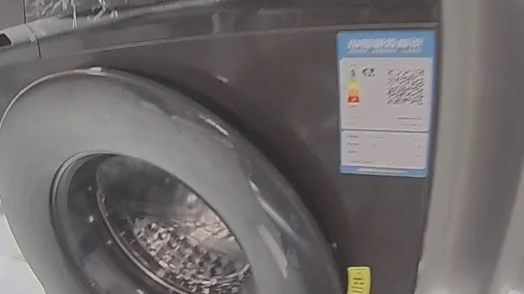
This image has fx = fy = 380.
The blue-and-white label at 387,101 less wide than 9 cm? yes
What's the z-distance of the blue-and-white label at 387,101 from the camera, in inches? about 10.1 in
